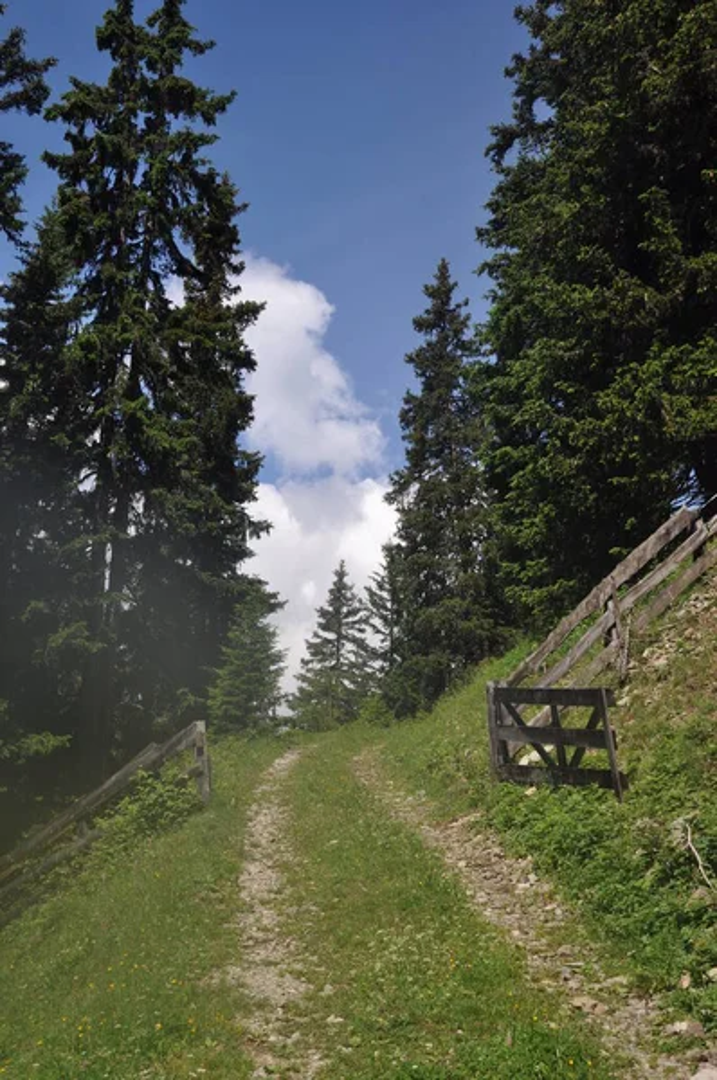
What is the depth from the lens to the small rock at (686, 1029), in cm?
481.2
